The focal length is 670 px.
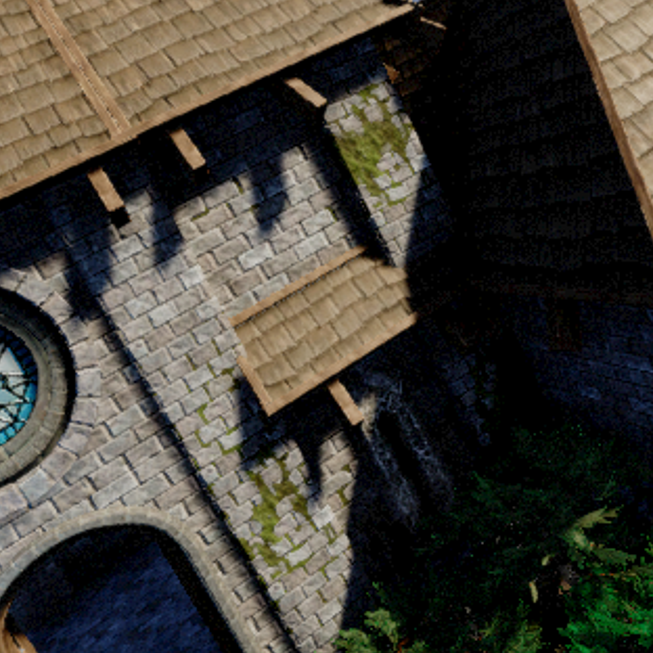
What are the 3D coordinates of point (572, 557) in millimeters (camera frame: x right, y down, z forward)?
(2279, 2090, 6440)

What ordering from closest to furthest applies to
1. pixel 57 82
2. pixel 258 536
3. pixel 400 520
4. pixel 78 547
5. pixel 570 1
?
pixel 570 1
pixel 57 82
pixel 258 536
pixel 400 520
pixel 78 547

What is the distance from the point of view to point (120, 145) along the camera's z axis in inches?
241

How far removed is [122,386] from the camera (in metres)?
6.85

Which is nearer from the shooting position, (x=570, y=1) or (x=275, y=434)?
(x=570, y=1)

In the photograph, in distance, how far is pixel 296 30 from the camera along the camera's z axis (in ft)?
22.2

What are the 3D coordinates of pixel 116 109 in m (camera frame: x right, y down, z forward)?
(-2.01, -2.10, 6.26)

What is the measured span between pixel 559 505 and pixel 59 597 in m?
9.11

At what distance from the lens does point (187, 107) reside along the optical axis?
6.27m

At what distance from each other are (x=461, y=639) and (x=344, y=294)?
3.48 m

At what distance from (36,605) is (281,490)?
6960 millimetres

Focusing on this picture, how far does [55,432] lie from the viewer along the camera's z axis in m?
6.82

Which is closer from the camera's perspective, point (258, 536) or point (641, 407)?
point (641, 407)

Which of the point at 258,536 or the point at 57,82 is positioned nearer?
the point at 57,82

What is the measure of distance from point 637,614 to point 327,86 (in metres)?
5.76

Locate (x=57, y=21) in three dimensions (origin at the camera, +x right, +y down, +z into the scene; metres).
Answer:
(-2.79, -3.18, 6.68)

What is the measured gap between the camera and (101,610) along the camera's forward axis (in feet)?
37.5

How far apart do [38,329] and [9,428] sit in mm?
1019

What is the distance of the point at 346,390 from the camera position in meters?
7.71

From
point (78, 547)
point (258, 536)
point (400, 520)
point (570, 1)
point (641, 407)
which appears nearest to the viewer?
point (570, 1)

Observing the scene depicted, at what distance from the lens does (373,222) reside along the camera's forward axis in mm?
7430

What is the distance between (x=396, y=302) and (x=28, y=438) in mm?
3963

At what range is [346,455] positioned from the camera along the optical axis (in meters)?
7.83
